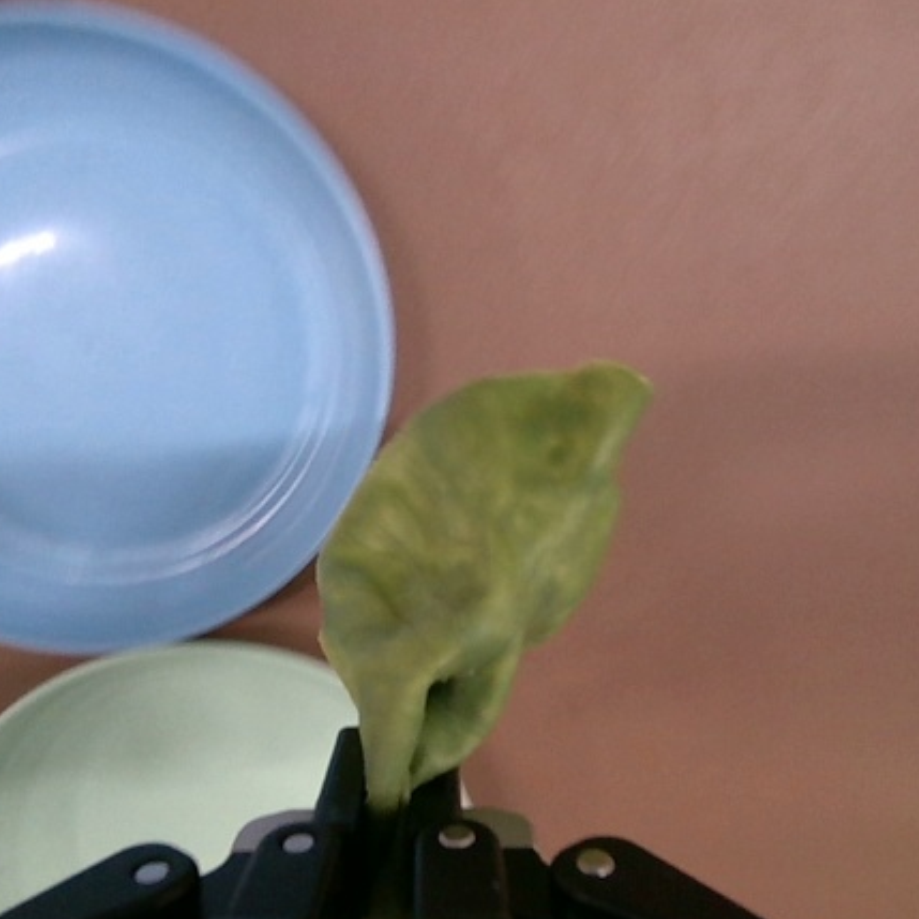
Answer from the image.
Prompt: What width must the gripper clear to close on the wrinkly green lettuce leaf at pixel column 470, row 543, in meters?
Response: 0.044 m

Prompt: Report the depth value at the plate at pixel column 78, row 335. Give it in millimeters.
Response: 273 mm

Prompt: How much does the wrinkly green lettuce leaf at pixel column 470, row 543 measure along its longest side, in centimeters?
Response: 7.0 cm

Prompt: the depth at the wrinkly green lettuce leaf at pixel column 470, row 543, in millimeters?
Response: 140 mm

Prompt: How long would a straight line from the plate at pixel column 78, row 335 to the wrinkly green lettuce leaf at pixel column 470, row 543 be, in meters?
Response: 0.191 m

